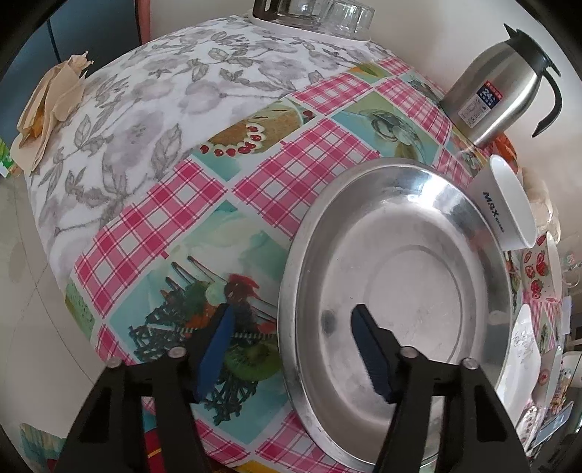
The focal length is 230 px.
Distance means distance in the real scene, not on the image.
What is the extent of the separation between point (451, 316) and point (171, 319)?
21.6 centimetres

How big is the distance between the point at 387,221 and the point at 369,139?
0.091 m

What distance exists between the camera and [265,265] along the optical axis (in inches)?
5.43

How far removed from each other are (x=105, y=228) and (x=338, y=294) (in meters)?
0.168

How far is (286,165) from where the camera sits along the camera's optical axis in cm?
16.9

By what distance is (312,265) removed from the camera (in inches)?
4.89

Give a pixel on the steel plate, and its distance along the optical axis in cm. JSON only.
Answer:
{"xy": [402, 255], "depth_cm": 16.2}

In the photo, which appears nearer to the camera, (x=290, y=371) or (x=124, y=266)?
(x=290, y=371)

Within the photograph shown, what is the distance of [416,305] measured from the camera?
14.9 cm

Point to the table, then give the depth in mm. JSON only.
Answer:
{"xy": [174, 195], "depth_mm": 143}

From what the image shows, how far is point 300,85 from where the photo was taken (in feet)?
0.709

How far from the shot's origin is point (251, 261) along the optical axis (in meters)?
0.137

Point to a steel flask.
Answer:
(501, 89)

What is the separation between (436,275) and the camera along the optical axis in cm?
16.3

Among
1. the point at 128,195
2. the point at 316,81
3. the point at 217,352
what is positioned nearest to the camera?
the point at 217,352

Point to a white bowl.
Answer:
[509, 203]

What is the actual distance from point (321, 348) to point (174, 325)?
0.290 feet

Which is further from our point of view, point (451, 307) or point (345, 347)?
point (451, 307)

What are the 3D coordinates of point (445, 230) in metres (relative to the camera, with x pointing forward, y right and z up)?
(0.179, 0.148, 0.008)

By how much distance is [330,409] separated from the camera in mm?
105

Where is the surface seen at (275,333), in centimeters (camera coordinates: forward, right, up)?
(12.2, -0.9, -5.6)
